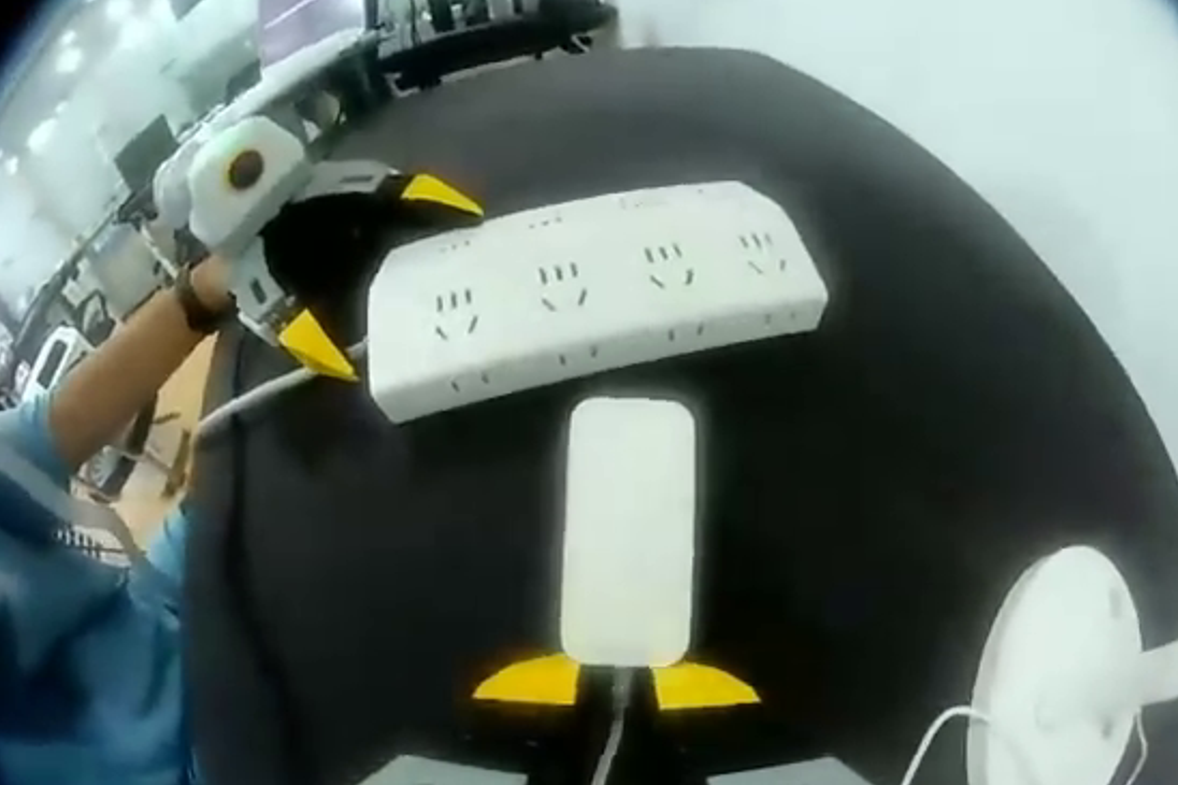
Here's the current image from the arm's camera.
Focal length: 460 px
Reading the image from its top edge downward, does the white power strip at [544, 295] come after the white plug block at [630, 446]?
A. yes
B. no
B. no
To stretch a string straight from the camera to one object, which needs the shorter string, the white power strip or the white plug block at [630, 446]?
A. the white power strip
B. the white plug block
B. the white plug block
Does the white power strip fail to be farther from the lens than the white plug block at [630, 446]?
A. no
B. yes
A. no
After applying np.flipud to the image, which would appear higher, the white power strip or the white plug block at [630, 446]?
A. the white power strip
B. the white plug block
B. the white plug block
